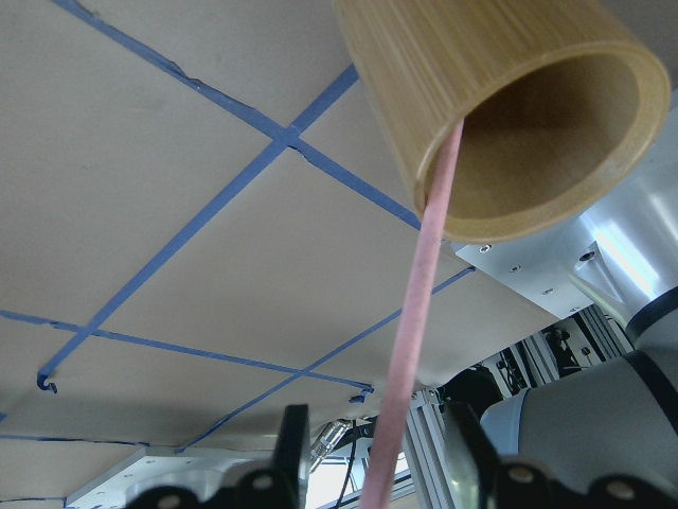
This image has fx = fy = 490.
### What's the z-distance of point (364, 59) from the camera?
183 mm

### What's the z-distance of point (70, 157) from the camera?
264 mm

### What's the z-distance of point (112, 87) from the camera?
239 mm

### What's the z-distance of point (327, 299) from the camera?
451 mm

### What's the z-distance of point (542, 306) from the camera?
552 mm

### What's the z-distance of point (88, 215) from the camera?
301 mm

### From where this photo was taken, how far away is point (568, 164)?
185 mm

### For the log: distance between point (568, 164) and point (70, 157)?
247 mm

